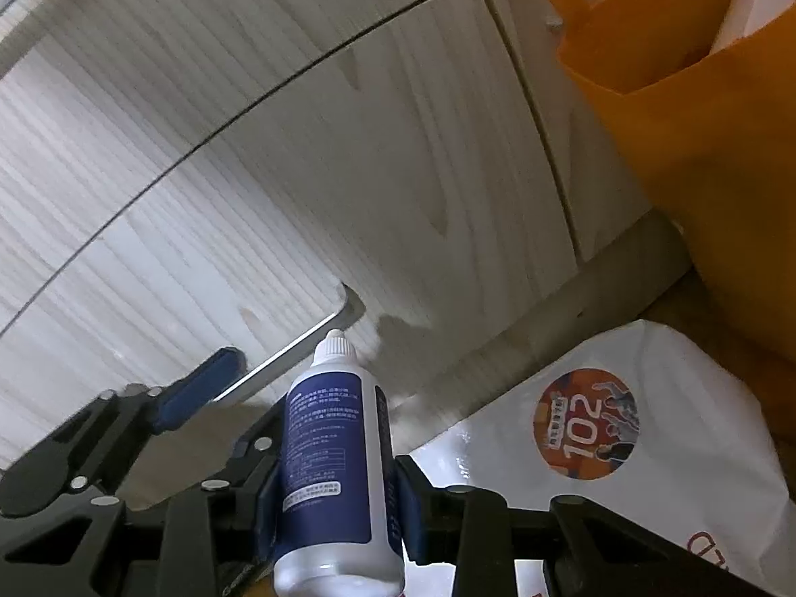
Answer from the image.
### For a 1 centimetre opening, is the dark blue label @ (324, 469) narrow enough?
no

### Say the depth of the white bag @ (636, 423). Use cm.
32.6 centimetres

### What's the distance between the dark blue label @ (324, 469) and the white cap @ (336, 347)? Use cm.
5.4 centimetres

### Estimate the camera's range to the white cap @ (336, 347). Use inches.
6.4 inches

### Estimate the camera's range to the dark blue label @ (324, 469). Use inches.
4.6 inches

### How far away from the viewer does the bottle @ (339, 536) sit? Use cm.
10.2 centimetres

